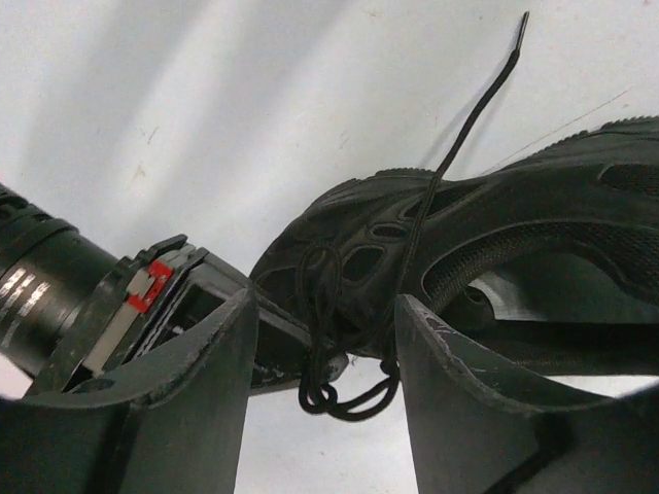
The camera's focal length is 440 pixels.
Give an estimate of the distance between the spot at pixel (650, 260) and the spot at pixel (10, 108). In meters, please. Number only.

0.610

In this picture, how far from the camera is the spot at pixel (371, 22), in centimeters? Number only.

24.6

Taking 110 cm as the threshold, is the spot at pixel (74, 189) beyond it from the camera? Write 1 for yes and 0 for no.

0

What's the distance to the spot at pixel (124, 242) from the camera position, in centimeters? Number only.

47.9

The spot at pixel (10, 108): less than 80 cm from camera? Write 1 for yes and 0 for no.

1

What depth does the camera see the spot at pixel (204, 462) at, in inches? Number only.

3.6

